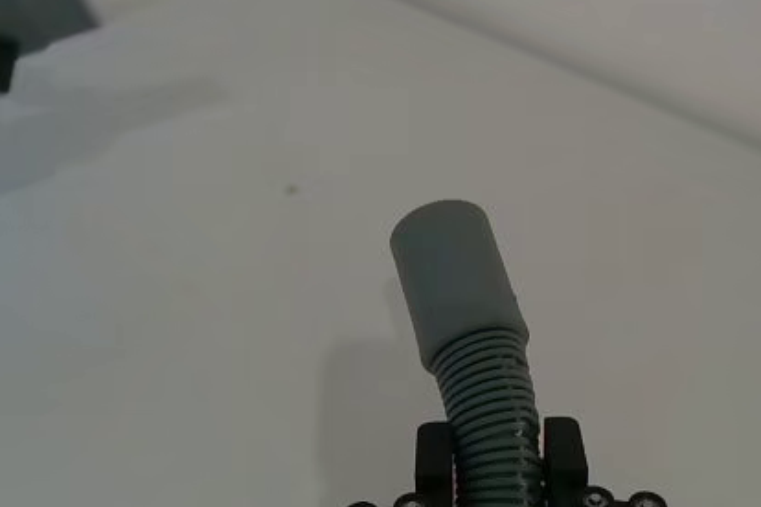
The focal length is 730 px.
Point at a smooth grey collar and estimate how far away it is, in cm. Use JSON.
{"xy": [454, 280], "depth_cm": 17.7}
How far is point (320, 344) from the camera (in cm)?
29.0
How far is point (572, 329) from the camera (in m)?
0.309
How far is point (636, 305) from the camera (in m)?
0.320
